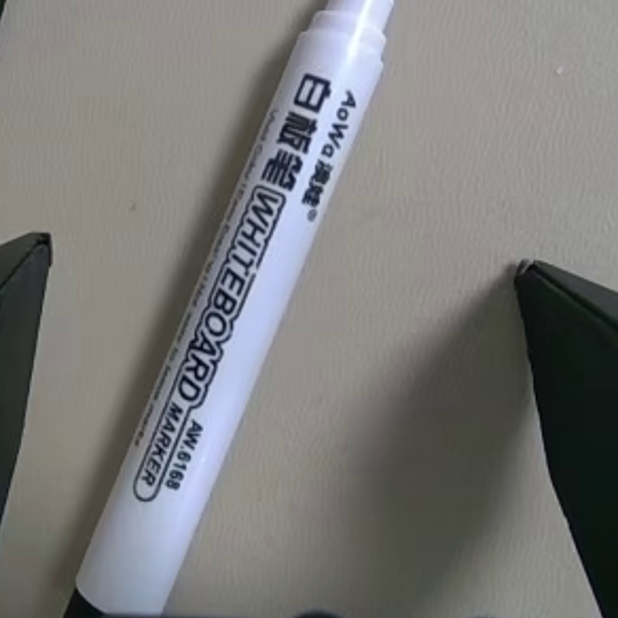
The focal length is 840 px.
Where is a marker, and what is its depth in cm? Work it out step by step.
Location: (244, 265)
Opposite edges: (207, 259), (292, 293)
Span in pixels = √((292 − 207)² + (293 − 259)²) = 92 px
True span ≈ 1.4 cm
Distance = focal length × true span / span in pixels = 840 × 1.4 / 92 = 12.8 cm
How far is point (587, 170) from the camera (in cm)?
12.5
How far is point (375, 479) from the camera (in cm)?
13.0
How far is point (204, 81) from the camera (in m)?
0.134
